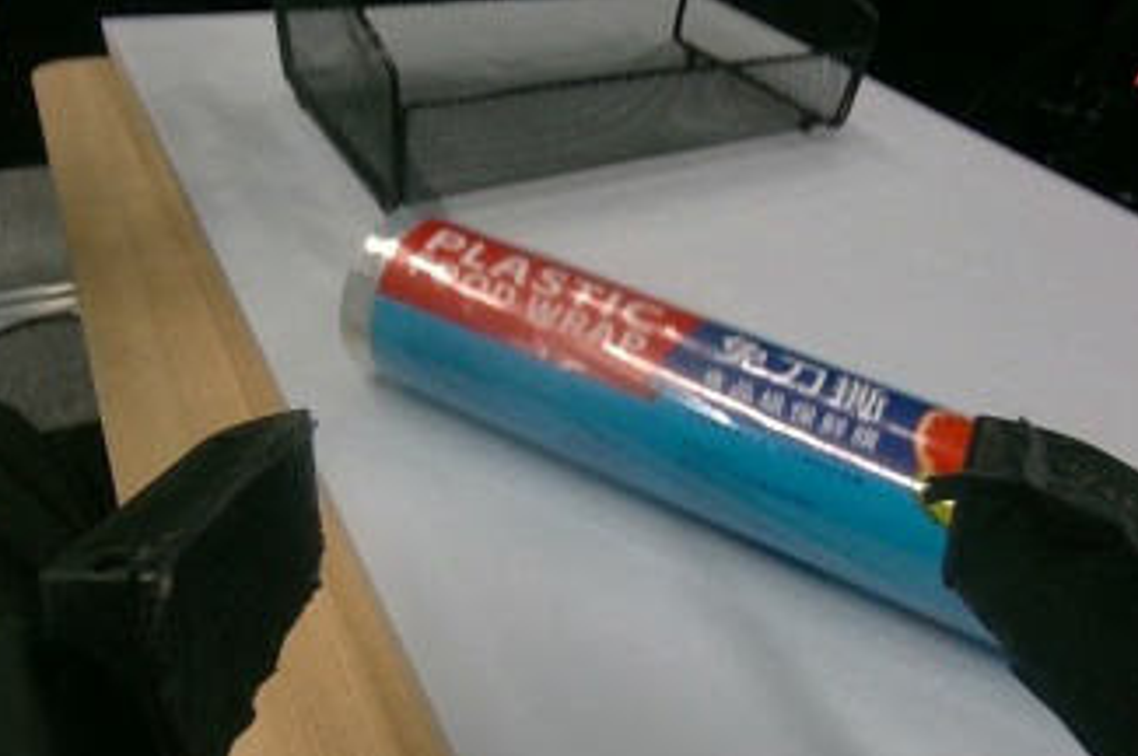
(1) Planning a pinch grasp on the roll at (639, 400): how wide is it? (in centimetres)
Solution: 5.7
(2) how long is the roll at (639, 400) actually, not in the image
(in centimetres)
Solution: 18.5
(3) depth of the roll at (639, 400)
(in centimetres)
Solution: 22.5
